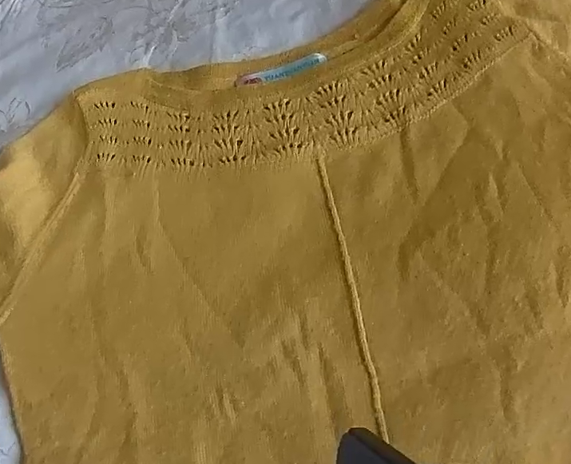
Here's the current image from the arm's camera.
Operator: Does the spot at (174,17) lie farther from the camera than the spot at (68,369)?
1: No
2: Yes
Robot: 2
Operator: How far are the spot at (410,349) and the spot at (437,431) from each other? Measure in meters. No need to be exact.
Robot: 0.04m
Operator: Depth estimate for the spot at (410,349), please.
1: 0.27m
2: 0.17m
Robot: 1
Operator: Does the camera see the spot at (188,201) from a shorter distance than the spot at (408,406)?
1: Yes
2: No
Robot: 2
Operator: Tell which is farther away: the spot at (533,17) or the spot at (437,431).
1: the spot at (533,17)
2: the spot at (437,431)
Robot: 1
